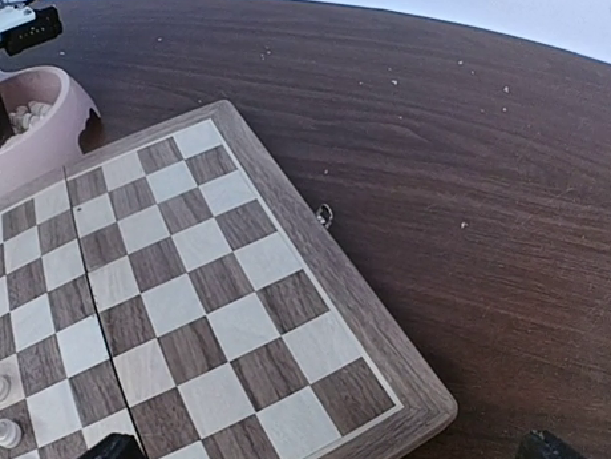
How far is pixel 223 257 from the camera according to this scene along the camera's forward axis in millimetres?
260

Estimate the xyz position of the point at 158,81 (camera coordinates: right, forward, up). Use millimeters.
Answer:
(-149, 423, 148)

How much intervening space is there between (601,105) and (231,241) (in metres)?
0.394

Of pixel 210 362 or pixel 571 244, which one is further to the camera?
pixel 571 244

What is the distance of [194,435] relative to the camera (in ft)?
0.643

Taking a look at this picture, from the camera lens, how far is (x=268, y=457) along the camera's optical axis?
0.620 feet

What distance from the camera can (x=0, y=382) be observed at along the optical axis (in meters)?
0.208

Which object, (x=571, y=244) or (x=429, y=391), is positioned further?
(x=571, y=244)

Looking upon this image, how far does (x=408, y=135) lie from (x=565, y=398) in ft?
0.763

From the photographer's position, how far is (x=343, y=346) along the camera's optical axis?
0.224 m

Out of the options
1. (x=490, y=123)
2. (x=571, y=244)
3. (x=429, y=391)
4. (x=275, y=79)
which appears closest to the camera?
(x=429, y=391)

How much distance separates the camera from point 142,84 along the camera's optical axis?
0.422 metres

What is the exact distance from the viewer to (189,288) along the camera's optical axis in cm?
24.7

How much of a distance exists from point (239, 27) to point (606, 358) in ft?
1.595

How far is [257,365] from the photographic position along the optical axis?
0.219 m

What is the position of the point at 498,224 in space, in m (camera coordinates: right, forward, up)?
(0.136, 0.298, 0.004)

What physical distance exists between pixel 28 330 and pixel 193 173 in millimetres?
151

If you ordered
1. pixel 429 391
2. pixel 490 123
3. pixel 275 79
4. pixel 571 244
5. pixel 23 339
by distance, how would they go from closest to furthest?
pixel 429 391, pixel 23 339, pixel 571 244, pixel 490 123, pixel 275 79

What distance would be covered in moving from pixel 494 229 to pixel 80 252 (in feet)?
0.911

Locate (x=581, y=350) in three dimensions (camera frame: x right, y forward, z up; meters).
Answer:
(0.169, 0.235, -0.075)

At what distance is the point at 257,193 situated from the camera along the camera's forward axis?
290mm

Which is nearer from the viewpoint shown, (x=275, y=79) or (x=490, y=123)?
(x=490, y=123)

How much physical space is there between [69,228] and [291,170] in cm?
16.5
